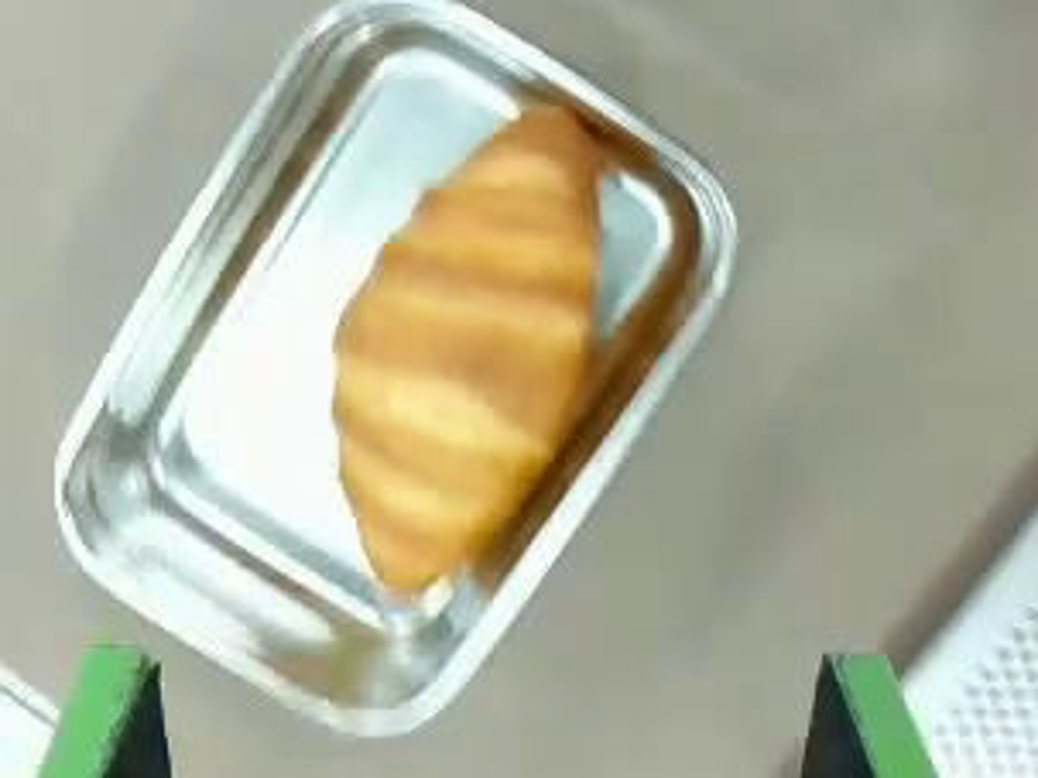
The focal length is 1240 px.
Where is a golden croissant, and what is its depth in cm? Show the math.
Pixel: (467, 330)
Edge pixels: (357, 530), (595, 149)
Apparent size = √((595 - 357)² + (530 - 149)²) = 449 px
Actual size ≈ 12.6 cm
Depth = focal length × actual size / apparent size = 1240 × 12.6 / 449 = 34.8 cm
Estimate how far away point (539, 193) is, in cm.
33.3
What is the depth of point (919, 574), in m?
0.37
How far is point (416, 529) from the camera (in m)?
0.34
